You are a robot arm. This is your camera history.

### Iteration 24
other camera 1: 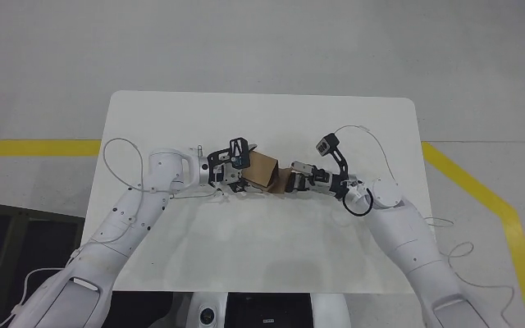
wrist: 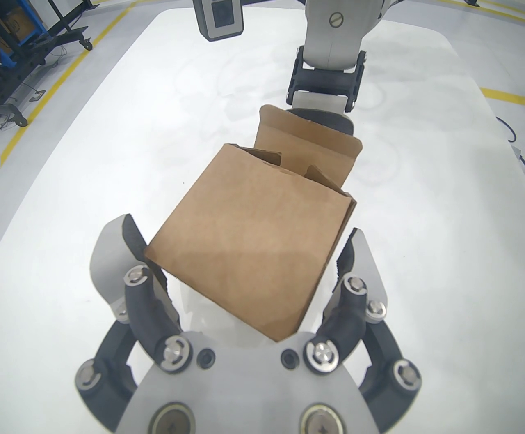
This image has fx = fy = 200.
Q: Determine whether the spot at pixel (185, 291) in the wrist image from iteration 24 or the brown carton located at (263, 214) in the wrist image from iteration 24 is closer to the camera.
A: brown carton located at (263, 214) in the wrist image from iteration 24

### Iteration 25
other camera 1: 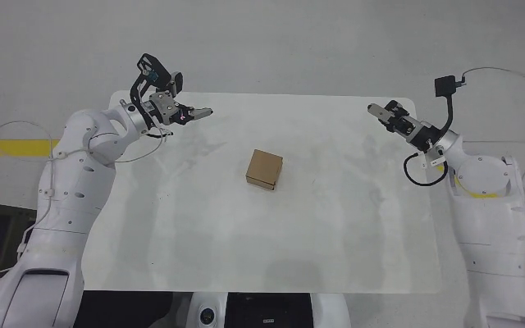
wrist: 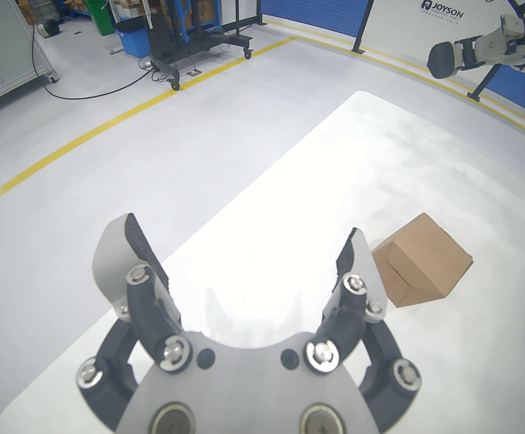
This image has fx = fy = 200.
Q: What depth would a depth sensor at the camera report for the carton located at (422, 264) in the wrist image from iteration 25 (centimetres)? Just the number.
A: 21.8
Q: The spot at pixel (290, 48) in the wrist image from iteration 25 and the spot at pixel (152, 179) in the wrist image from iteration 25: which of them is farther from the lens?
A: spot at pixel (290, 48) in the wrist image from iteration 25
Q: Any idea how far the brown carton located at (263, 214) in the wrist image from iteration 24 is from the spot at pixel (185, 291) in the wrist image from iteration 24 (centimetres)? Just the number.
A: 10.7
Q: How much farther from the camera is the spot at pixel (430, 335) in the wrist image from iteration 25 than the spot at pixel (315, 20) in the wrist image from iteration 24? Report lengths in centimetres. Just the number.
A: 13.4
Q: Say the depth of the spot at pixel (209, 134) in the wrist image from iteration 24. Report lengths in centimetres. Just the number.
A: 23.5
